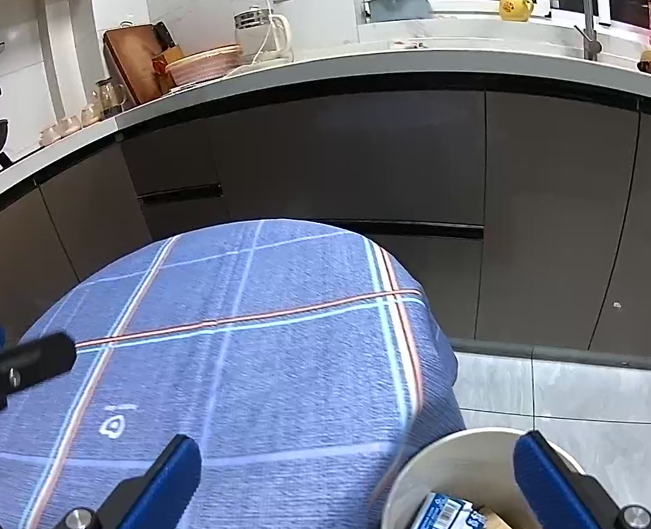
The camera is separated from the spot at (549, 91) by 62.4 centimeters.
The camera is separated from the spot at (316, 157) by 89.4 centimeters.
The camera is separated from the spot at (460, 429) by 34.2 centimeters.
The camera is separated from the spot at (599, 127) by 60.8 centimeters.
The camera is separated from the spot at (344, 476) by 21.4 centimeters.
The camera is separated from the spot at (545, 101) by 63.3 centimeters.
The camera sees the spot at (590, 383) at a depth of 83.9 centimeters.
